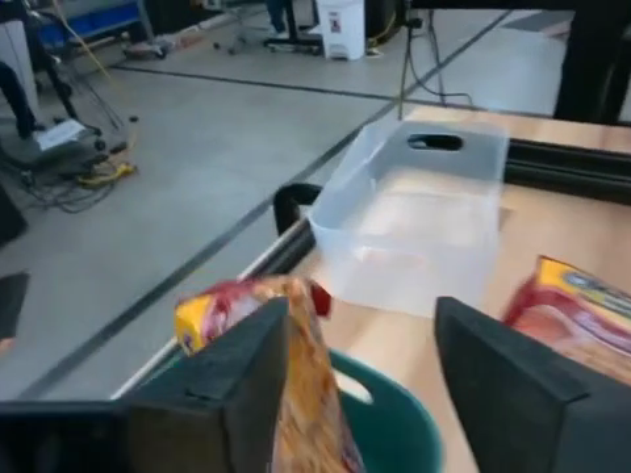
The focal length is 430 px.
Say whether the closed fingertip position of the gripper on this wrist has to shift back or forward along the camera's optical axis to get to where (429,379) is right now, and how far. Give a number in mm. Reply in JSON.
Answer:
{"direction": "forward", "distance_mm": 183}

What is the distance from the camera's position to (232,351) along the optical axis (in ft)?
0.24

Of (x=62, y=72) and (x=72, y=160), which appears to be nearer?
(x=72, y=160)

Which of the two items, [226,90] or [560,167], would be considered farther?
[226,90]

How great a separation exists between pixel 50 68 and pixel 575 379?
3705 mm

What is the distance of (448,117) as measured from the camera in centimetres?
60.5

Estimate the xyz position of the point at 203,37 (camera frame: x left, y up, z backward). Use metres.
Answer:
(1.347, 2.390, -5.140)

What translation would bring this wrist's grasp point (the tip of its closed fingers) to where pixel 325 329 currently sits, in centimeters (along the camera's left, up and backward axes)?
(0.4, -5.4, -23.0)

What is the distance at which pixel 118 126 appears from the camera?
10.402 feet

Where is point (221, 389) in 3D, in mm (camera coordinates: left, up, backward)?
(14, -22, -62)

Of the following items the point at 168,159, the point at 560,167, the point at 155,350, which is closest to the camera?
the point at 560,167

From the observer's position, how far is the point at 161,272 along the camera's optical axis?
1.79m

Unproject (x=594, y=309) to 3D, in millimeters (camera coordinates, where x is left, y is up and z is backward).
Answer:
(-188, -49, -280)

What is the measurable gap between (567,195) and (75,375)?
1539mm

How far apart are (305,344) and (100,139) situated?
3.20 meters

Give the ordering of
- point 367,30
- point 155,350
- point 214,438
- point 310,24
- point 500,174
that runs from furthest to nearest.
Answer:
point 310,24 > point 367,30 > point 155,350 > point 500,174 > point 214,438

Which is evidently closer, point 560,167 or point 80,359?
point 560,167

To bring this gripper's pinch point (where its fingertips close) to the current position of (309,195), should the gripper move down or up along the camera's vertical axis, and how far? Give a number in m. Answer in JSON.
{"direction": "up", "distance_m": 0.063}

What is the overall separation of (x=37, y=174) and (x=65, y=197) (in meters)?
0.42

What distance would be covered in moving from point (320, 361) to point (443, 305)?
0.279 ft

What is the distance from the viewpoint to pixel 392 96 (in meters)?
3.04

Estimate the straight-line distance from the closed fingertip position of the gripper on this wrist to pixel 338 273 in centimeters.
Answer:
23.0

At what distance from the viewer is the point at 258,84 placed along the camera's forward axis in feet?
11.89

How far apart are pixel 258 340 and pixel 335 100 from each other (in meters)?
3.19

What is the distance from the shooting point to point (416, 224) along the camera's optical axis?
0.42m

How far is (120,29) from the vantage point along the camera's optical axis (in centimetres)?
438.6

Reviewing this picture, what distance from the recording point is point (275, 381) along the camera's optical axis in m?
0.09
